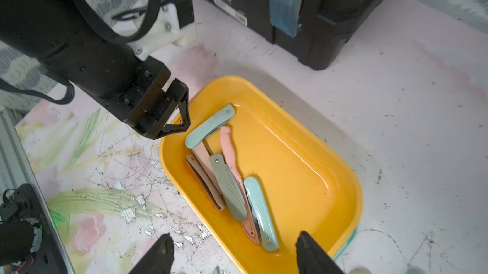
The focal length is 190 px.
The along-axis distance from the fingertips to the storage box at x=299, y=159 works out to 176 millimeters.
The lateral move that lines the hand up with the storage box is 99 millimeters right.
